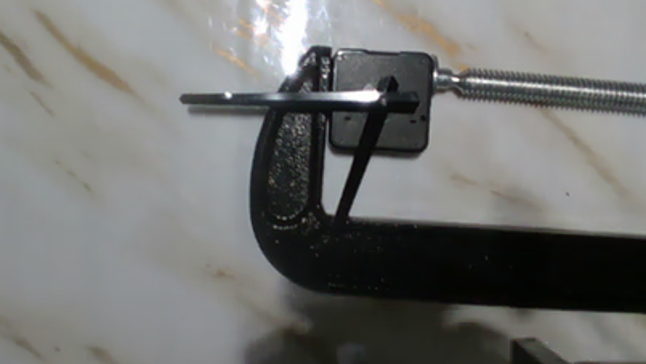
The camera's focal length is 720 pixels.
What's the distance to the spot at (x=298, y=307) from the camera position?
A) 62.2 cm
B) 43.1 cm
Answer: B
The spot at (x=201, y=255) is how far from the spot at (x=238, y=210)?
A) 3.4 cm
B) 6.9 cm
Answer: A
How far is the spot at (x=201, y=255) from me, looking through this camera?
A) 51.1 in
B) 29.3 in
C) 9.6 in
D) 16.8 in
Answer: D
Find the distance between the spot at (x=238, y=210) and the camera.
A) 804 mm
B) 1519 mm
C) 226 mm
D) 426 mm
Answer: D
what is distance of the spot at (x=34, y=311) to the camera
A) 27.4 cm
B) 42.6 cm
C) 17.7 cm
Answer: B
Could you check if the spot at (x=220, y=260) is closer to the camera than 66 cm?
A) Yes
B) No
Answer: A
